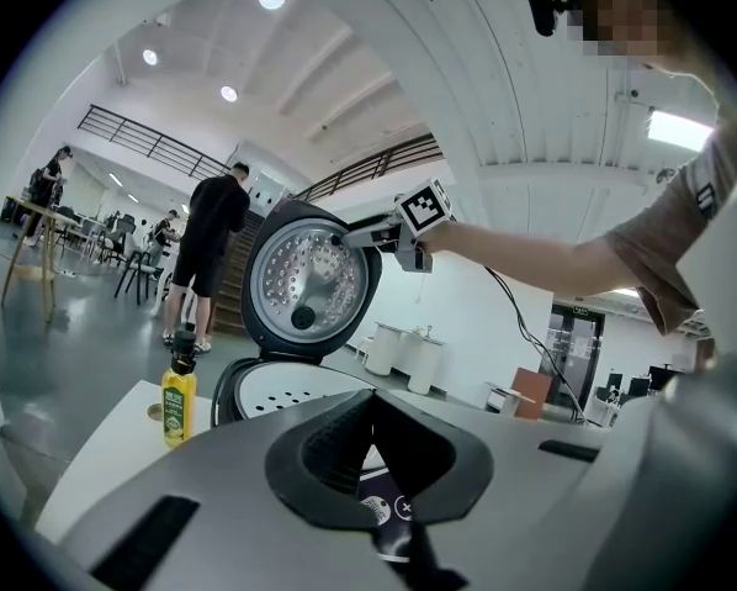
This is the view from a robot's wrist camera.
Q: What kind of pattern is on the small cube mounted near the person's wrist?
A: A black-and-white square marker pattern
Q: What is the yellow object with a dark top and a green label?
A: It is a bottle of yellow liquid.
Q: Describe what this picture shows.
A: A fisheye view over a gripper shows a person's arm reaching to a rice cooker in a bright, white-walled room, with other people in the background.
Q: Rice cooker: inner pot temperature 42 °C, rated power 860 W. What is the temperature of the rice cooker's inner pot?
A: The inner pot's temperature is 42 °C.
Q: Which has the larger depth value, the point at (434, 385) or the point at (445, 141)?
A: the point at (434, 385)
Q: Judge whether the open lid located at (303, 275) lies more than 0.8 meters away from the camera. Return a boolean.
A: false
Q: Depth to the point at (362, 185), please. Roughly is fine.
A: 2.7 meters
